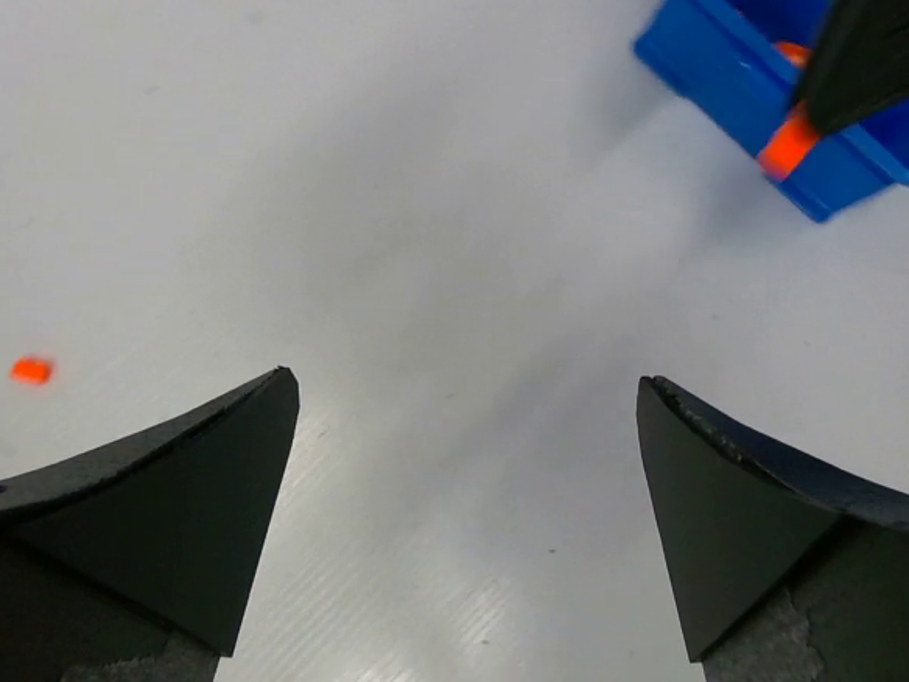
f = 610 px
Prompt: If the gripper's lateral error is its position minus the small orange lego seen at <30, 369>'s, with leftward positive in the camera view, is that error negative or positive?
Response: Negative.

Prompt: To set a cup down right next to the blue bin seen at <701, 44>, which side of the image should it go on, left or right?
Response: Right.

